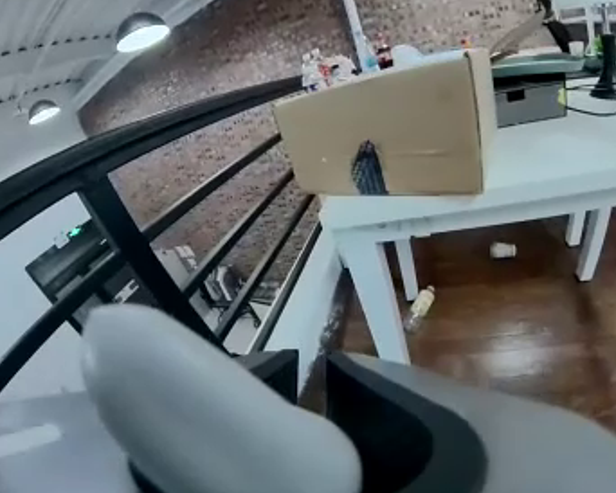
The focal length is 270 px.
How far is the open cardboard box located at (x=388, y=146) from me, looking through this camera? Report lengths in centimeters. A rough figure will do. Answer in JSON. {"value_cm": 27}
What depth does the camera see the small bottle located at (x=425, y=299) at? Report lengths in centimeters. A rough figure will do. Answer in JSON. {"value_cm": 103}
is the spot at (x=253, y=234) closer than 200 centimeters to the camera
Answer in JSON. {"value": false}
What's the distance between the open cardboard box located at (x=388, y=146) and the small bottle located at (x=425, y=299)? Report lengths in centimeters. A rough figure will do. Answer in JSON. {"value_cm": 91}
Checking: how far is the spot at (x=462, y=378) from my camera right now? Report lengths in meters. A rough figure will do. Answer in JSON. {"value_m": 0.77}
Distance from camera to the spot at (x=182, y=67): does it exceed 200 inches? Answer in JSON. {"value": false}
